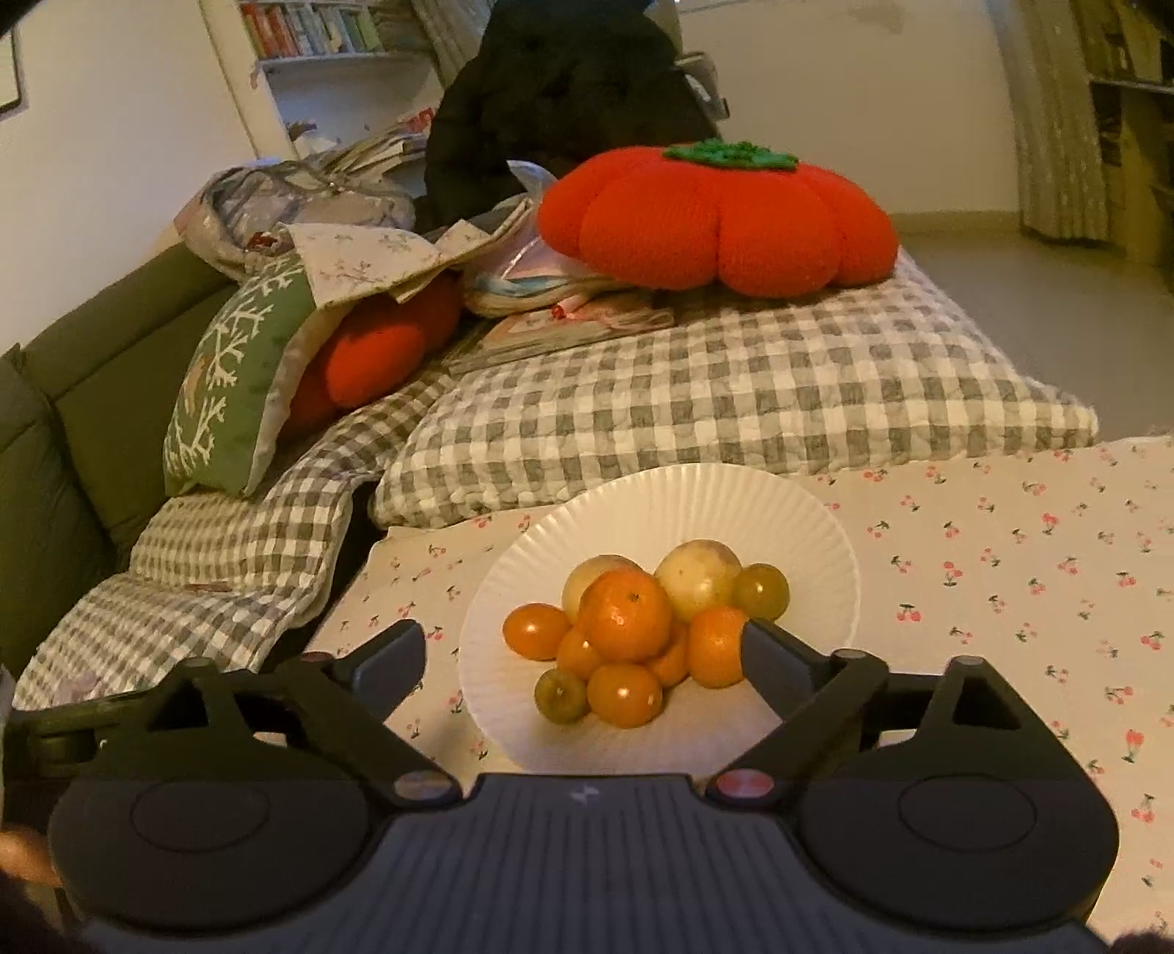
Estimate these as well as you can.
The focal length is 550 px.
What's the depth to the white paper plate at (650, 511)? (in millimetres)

344 millimetres

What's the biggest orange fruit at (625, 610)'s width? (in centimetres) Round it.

4 centimetres

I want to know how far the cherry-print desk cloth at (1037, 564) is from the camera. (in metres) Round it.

0.24 metres

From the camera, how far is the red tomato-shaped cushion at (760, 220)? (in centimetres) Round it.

39 centimetres

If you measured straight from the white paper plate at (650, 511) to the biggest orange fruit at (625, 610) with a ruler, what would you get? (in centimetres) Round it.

12 centimetres

